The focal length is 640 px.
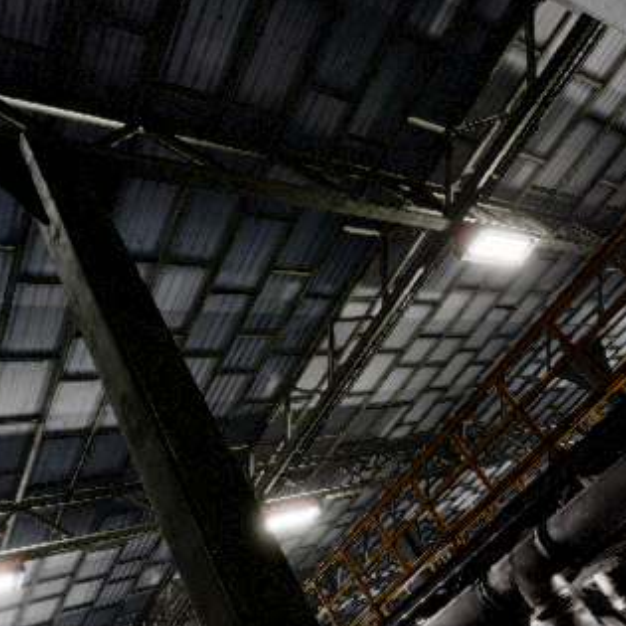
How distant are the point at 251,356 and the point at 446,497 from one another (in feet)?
48.5

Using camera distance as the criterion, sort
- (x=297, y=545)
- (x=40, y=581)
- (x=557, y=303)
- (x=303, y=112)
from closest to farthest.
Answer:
(x=557, y=303) < (x=303, y=112) < (x=40, y=581) < (x=297, y=545)

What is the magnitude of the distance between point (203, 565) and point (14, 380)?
280 inches

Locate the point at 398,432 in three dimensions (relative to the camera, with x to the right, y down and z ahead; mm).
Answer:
(2321, 3343, 17346)

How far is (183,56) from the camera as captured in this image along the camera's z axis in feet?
23.9

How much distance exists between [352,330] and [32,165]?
8.11 meters

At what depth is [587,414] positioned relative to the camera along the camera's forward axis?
36.6 feet

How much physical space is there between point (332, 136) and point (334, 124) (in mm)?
176

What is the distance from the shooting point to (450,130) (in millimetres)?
9933

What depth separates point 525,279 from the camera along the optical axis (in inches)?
581

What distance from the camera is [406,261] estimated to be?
11882 millimetres

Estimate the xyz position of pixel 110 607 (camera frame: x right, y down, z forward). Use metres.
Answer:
(-5.43, 7.90, 16.11)

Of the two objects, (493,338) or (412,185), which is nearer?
(412,185)

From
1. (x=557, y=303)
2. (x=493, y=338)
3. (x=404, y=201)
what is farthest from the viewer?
(x=493, y=338)

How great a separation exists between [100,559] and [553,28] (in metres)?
13.7

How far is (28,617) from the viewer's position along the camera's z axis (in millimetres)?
14469

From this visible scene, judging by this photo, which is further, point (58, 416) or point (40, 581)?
point (40, 581)

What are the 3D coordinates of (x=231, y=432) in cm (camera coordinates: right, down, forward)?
(-173, 256, 1315)

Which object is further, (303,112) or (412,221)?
(412,221)

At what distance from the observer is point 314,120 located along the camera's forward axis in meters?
8.77

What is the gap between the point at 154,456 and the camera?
3687 mm

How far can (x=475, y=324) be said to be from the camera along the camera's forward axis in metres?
15.1

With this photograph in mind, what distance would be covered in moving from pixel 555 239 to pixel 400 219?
13.1ft
